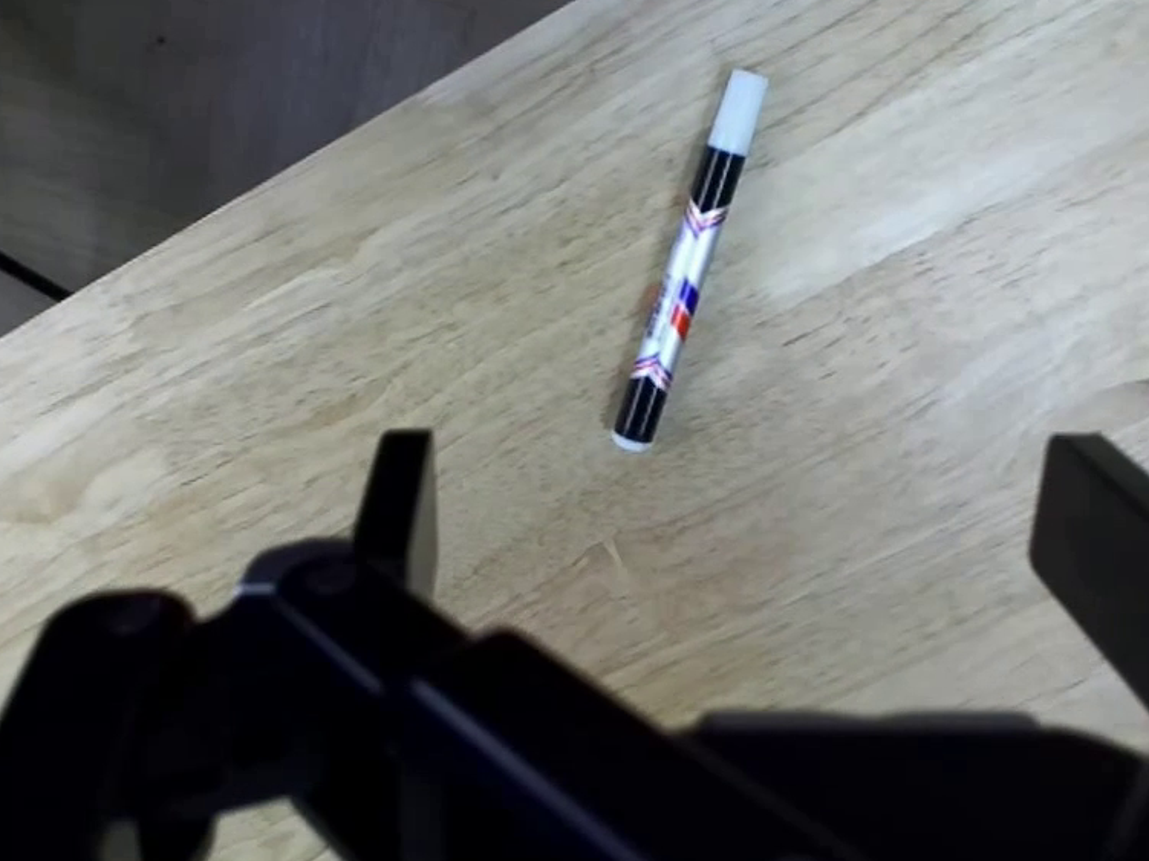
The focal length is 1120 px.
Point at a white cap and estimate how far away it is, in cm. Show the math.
Position in the image: (733, 127)
Edges: (727, 152), (749, 72)
Span in the image = sqrt((749 - 727)**2 + (152 - 72)**2) = 83 px
Actual span ~ 2.8 cm
Distance = focal length * actual span / span in the image = 1120 * 2.8 / 83 = 37.8 cm
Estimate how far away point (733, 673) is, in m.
0.471
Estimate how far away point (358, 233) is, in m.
0.425
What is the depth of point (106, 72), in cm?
110.2
